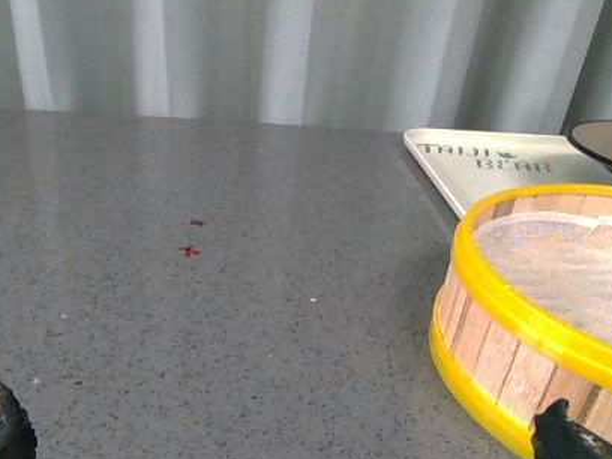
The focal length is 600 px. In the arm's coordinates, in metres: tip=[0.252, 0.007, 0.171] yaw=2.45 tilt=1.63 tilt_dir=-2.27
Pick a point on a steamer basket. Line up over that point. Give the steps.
Steamer basket: at (507, 357)
Where the gripper would land: below the image
Error right in the image ≈ 0.116 m
Error up in the image ≈ 0.140 m
Image right, in the arm's axes = (cos(yaw), sin(yaw)) = (cos(2.45), sin(2.45)) = (-0.770, 0.638)
Image up, in the arm's axes = (-sin(yaw), cos(yaw)) = (-0.638, -0.770)
Move = error right × image right + error up × image up = 0.116 × (-0.770, 0.638) + 0.140 × (-0.638, -0.770) = (-0.179, -0.034) m
Target = tip + move = (0.252, 0.007) + (-0.179, -0.034) = (0.073, -0.027) m
Length of the move = √((-0.179)² + (-0.034)²) = 0.182 m
Lined up before the move (within 0.02 m)? 0.182 ≥ 0.02, so no
